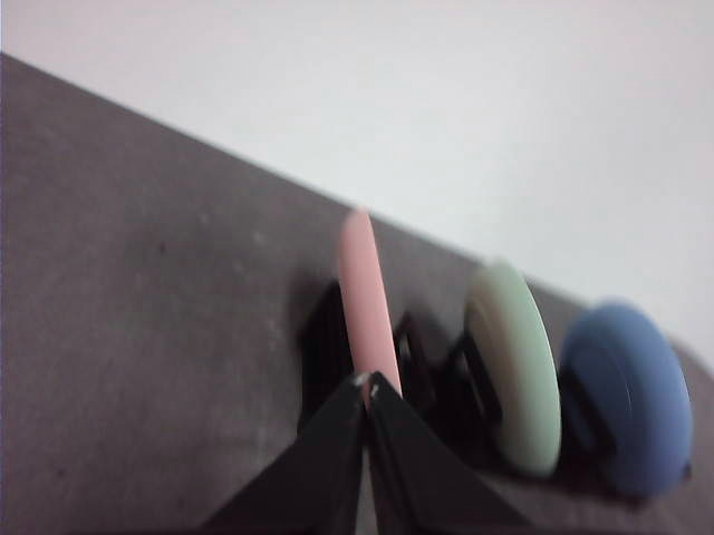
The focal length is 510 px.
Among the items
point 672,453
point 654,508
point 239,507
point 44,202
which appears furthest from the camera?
point 654,508

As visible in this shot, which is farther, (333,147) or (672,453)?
(333,147)

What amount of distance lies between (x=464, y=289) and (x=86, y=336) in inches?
20.81

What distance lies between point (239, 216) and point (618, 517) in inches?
20.78

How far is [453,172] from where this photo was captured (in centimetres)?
79.6

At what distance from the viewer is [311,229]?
2.219ft

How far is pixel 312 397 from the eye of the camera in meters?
0.42

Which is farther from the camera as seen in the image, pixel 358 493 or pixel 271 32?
pixel 271 32

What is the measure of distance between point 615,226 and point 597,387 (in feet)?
1.53

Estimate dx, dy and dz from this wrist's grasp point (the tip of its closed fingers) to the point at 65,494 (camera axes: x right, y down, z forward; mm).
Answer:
(-174, 101, 170)

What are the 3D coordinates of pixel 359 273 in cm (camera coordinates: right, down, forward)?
(-0.4, 0.4, 35.0)

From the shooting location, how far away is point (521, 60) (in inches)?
27.65

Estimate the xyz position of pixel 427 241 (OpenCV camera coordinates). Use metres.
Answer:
(0.104, -0.045, 0.842)

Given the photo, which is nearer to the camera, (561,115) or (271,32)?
(271,32)

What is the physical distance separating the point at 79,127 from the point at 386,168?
0.41 meters

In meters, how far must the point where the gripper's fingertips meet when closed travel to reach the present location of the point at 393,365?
0.22

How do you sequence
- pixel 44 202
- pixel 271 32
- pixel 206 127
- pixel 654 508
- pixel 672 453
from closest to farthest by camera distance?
pixel 672 453 < pixel 44 202 < pixel 654 508 < pixel 271 32 < pixel 206 127

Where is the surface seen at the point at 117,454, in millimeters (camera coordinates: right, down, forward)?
(-158, 119, 325)

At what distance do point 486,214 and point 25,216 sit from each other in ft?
2.11

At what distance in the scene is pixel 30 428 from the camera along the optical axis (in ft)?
1.02

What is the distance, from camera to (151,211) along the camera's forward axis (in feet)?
1.74

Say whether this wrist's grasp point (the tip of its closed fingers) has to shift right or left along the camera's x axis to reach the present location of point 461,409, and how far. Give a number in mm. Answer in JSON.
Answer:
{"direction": "right", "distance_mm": 92}

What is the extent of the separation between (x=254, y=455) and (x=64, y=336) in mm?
163

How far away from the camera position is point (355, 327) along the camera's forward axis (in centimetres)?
34.5

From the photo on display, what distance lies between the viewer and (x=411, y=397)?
17.62 inches

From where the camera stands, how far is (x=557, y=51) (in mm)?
700

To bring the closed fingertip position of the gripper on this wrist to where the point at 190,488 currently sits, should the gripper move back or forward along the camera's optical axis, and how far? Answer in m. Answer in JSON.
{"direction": "forward", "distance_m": 0.208}
